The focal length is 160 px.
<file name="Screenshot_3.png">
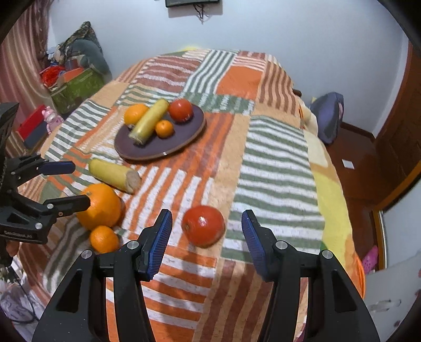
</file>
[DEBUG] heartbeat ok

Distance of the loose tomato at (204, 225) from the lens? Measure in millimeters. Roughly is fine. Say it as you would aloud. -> One hundred fifty-three millimetres.
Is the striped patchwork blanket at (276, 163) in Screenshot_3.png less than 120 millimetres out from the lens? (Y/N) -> N.
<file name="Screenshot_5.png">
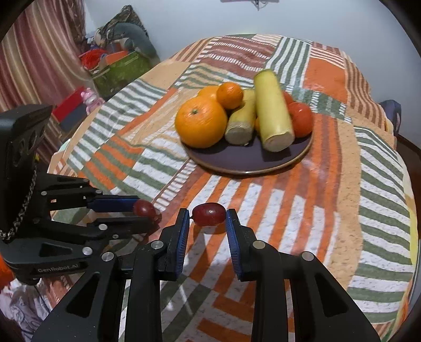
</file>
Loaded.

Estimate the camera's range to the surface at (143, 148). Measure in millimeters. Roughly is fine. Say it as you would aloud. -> Two hundred thirty-five millimetres.
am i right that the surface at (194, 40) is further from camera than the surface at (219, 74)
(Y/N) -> Y.
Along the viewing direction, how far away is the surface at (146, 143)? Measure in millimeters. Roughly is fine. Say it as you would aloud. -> Two hundred thirty-nine millimetres.
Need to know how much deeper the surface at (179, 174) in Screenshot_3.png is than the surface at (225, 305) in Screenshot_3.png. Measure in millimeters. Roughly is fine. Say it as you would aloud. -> Ninety-three millimetres.
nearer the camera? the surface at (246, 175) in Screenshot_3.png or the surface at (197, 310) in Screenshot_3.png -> The surface at (197, 310) in Screenshot_3.png.
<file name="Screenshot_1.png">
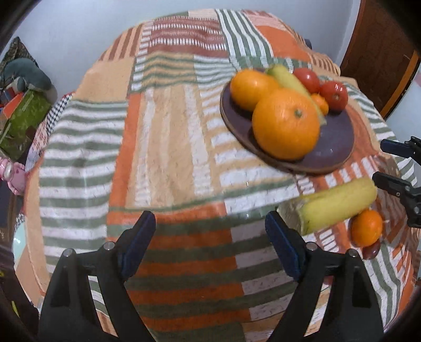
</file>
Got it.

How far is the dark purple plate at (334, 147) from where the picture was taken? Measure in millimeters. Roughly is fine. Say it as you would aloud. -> One hundred fifty-three millimetres.
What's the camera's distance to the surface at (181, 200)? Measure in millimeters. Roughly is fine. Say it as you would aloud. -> One hundred forty-one millimetres.
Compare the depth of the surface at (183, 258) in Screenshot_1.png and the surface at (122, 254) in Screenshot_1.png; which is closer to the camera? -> The surface at (122, 254) in Screenshot_1.png.
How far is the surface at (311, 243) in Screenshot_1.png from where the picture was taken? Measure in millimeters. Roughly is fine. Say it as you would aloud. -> Seventy millimetres.
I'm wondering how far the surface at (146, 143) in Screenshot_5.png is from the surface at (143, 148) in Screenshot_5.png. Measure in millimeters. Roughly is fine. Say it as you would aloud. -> Ten millimetres.
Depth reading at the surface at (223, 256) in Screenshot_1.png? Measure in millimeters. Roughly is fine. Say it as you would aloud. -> One hundred sixteen millimetres.
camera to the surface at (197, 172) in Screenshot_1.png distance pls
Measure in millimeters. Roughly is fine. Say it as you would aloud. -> One hundred fifty-one millimetres.
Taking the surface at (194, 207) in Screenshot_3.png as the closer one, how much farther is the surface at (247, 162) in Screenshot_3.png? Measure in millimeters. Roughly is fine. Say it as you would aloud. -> Seventy-seven millimetres.
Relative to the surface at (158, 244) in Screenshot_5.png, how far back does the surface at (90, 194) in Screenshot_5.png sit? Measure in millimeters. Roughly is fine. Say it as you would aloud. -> Fifty-two millimetres.
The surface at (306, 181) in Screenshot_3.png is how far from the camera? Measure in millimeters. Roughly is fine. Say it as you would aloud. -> Two hundred nineteen millimetres.
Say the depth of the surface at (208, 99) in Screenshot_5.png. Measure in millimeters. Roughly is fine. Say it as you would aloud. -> One hundred eighty-six millimetres.
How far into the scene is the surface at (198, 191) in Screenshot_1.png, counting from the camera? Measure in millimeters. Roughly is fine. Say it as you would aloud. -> One hundred forty-one millimetres.
